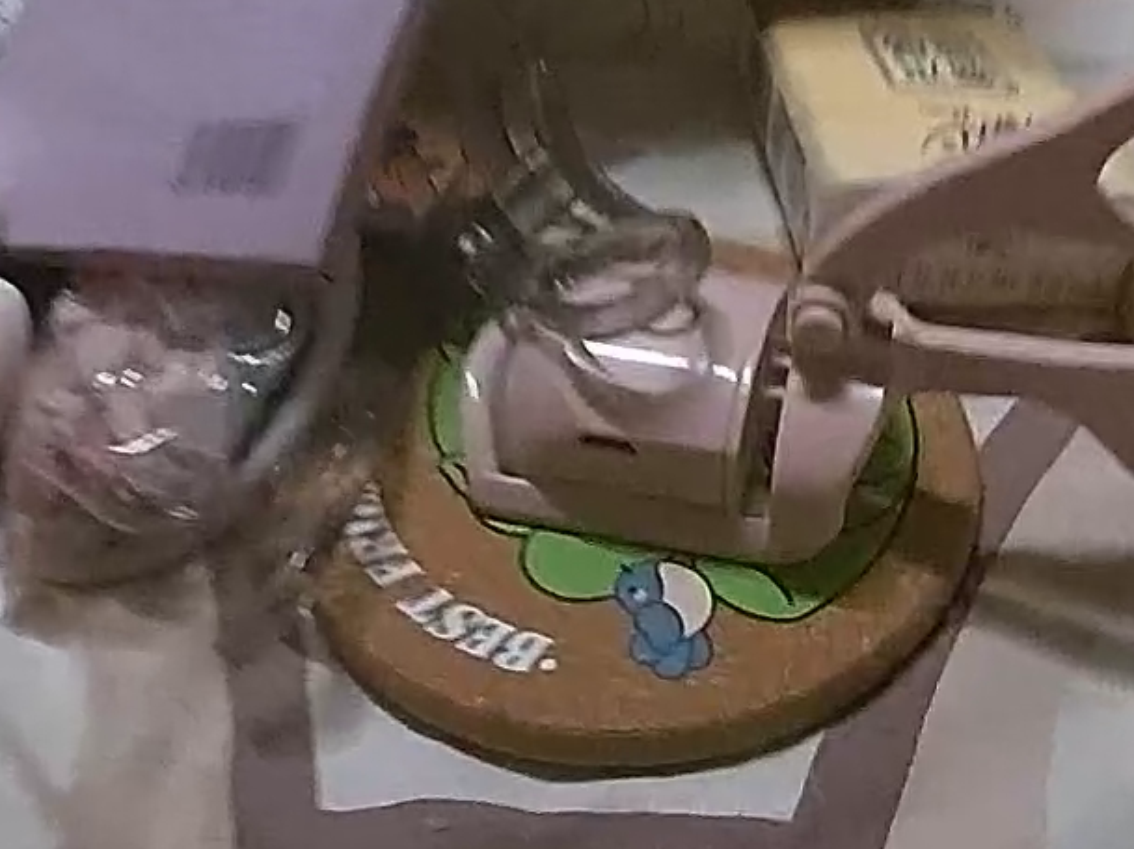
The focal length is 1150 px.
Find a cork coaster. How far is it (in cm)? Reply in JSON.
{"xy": [561, 650], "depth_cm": 13.9}
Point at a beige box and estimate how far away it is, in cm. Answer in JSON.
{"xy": [881, 97], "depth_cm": 17.3}
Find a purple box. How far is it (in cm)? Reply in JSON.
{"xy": [189, 97], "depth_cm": 15.3}
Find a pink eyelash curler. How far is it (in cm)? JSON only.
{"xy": [715, 425], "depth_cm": 13.7}
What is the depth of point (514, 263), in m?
0.168
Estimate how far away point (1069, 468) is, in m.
0.160
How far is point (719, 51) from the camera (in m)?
0.217
